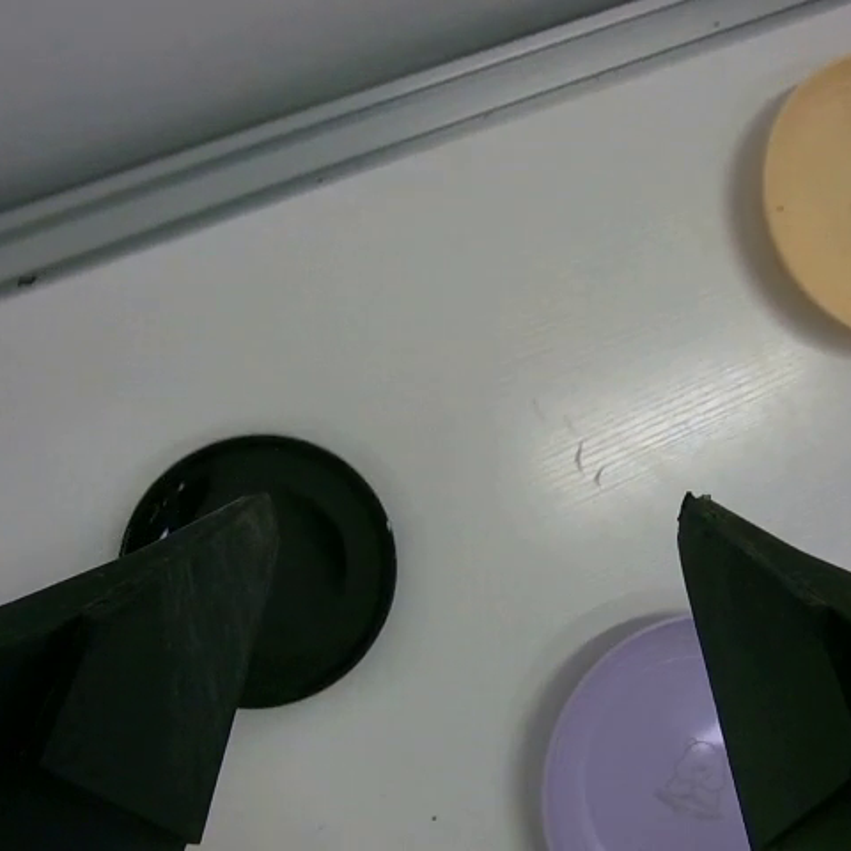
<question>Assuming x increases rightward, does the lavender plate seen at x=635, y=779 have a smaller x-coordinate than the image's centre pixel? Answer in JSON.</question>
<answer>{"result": "no"}</answer>
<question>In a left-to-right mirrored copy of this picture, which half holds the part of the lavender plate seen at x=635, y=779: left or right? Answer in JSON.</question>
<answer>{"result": "left"}</answer>
